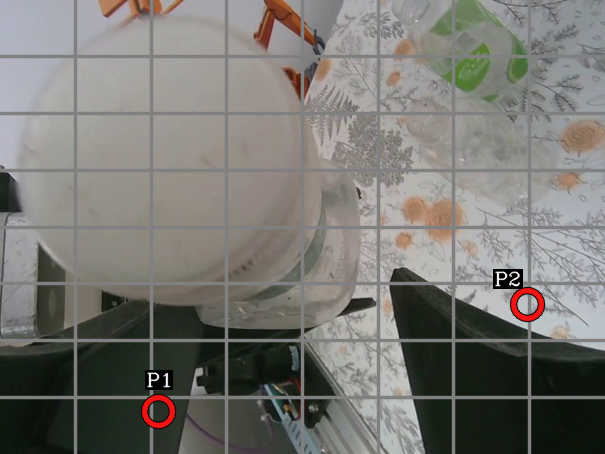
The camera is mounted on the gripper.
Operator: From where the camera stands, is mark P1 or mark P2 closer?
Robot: mark P1
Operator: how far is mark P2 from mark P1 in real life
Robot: 328 millimeters
